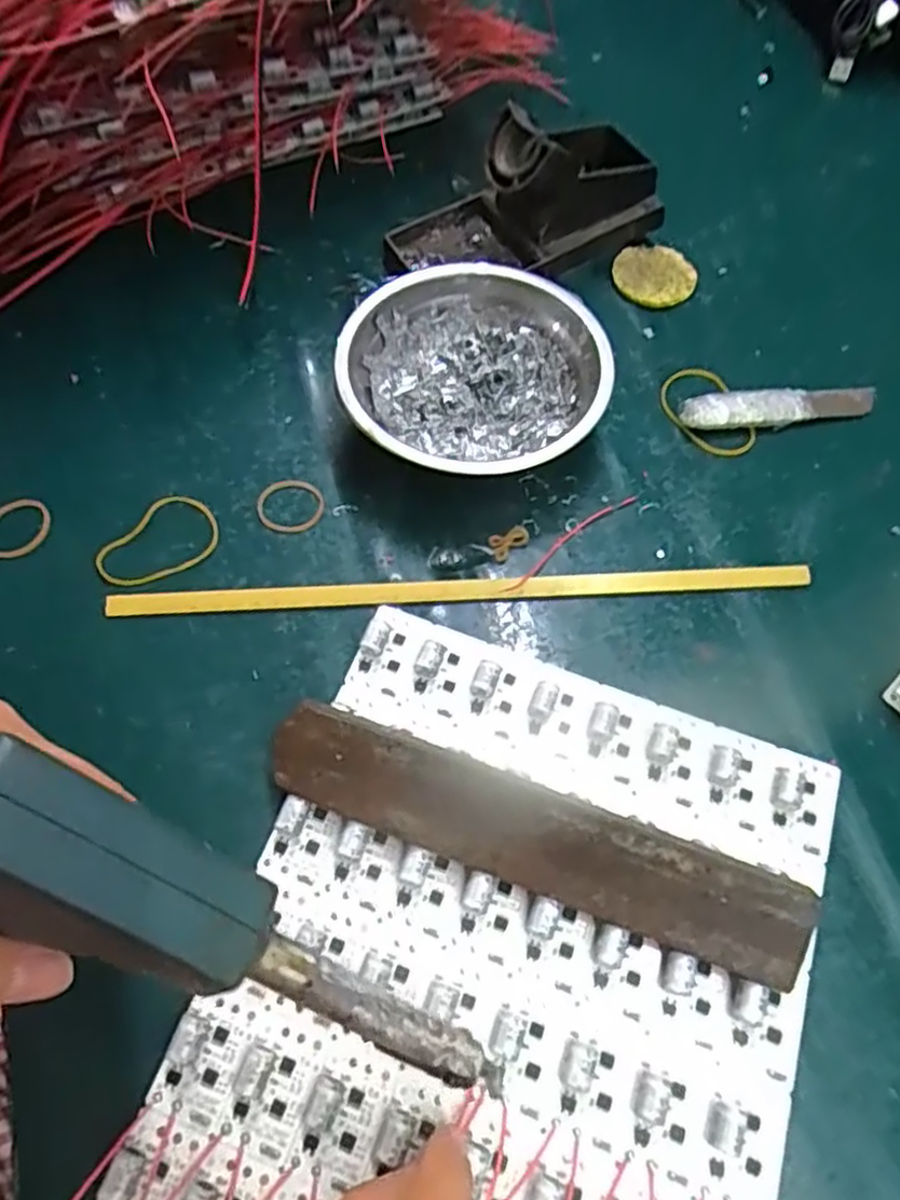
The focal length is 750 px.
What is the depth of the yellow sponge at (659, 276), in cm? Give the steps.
Endpoints: (610, 275), (698, 275)
True size ≈ 5.0 cm
Size in the image = 698 - 610 = 88 px
Distance = focal length · true size / size in the image = 750 · 5.0 / 88 = 42.6 cm
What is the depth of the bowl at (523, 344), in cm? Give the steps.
Endpoints: (333, 369), (615, 369)
True size ≈ 13.8 cm
Size in the image = 615 - 333 = 282 px
Distance = focal length · true size / size in the image = 750 · 13.8 / 282 = 36.7 cm
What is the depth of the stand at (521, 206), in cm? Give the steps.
Endpoints: (397, 227), (656, 228)
True size ≈ 14.2 cm
Size in the image = √((656 - 397)² + (228 - 227)²) = 259 px
Distance = focal length · true size / size in the image = 750 · 14.2 / 259 = 41.1 cm
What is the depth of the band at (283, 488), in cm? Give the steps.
Endpoints: (255, 507), (325, 507)
True size ≈ 3.3 cm
Size in the image = 325 - 255 = 70 px
Distance = focal length · true size / size in the image = 750 · 3.3 / 70 = 35.4 cm
